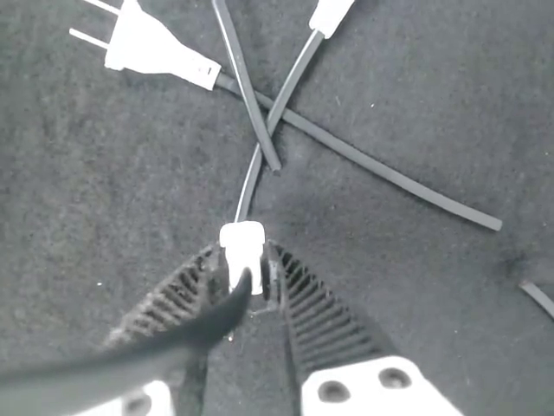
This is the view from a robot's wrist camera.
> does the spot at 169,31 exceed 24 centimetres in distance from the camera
no
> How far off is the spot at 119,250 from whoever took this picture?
Depth: 16.1 centimetres.
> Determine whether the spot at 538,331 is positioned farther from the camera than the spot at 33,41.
yes
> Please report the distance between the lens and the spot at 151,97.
Roughly 15.1 centimetres.
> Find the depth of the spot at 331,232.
16.3 centimetres or so.
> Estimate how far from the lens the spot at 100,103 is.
15.1 centimetres or so.
